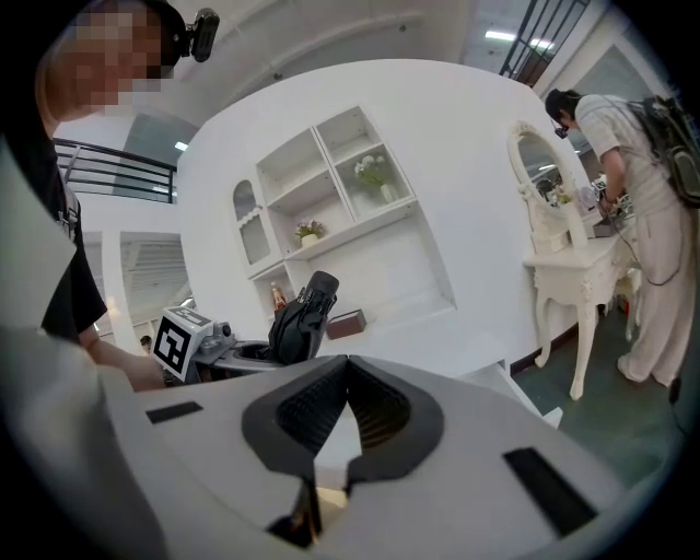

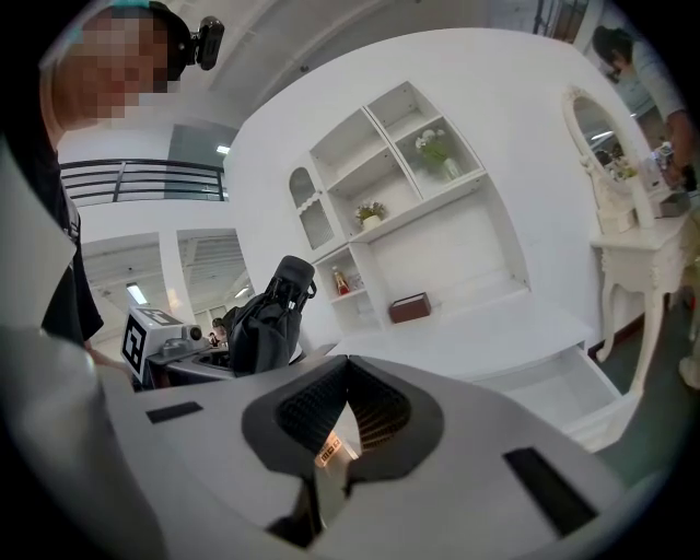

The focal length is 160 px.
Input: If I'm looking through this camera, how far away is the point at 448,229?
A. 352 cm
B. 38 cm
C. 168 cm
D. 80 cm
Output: D
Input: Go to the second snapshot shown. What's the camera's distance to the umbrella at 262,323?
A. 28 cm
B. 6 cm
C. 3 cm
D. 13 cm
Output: D
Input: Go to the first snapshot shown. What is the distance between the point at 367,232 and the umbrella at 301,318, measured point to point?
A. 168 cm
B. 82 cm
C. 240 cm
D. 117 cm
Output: B
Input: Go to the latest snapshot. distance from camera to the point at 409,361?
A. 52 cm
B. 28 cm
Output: A
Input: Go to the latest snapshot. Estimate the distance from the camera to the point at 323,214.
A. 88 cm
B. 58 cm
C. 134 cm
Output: A
